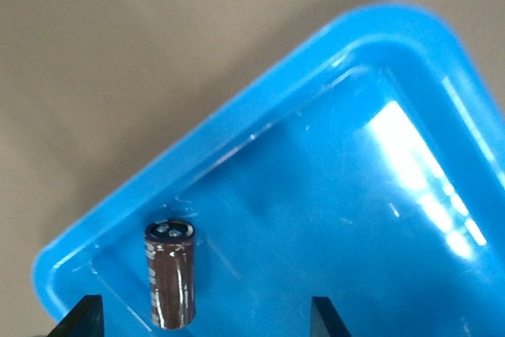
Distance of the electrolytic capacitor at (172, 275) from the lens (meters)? Around 0.203 meters
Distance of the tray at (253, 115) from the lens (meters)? Around 0.156 meters
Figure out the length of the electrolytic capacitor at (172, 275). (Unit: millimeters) Around 69 millimeters
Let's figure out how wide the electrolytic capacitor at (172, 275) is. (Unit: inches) Around 1.0 inches
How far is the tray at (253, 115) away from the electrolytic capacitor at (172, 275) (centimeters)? Around 10.5 centimeters
